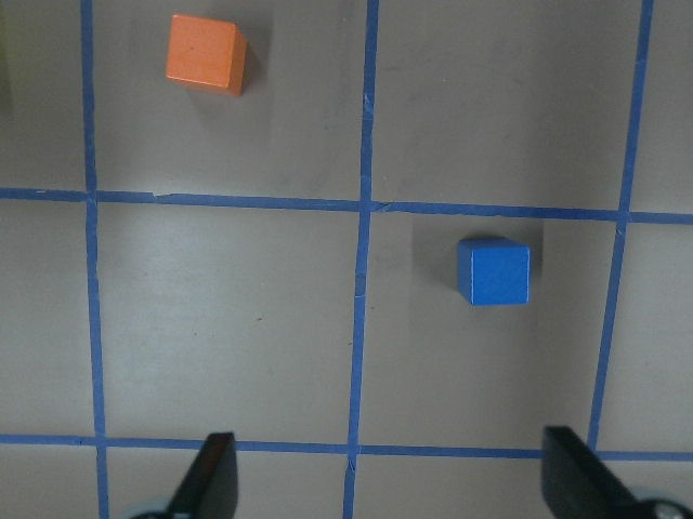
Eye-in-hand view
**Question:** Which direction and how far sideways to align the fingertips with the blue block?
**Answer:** right: 10.6 cm

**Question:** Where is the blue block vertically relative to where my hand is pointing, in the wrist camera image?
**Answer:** up: 2.6 cm

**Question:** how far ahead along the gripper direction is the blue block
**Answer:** 25.7 cm

